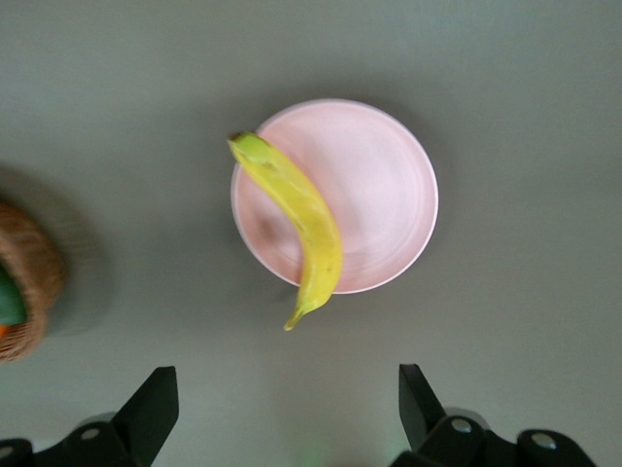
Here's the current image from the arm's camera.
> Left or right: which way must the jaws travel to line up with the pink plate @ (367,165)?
right
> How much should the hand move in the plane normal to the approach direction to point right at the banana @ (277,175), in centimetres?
left by 1.9 cm / up by 9.2 cm
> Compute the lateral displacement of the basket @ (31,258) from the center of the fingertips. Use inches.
left by 11.7 in
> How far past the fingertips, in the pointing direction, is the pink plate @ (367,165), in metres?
0.212 m
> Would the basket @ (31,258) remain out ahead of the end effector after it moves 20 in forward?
no
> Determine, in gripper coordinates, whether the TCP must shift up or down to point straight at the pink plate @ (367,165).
up
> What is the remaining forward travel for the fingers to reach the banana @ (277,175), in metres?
0.178 m
